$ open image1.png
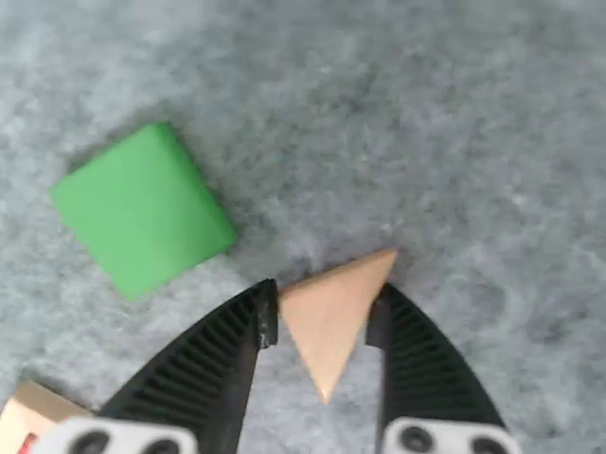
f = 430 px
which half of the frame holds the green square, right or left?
left
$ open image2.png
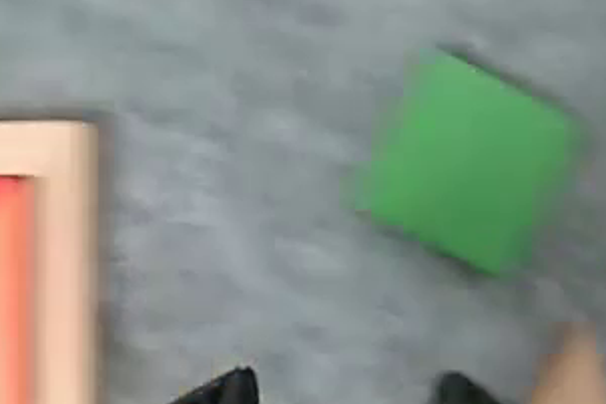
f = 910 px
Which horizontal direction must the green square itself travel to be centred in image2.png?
left
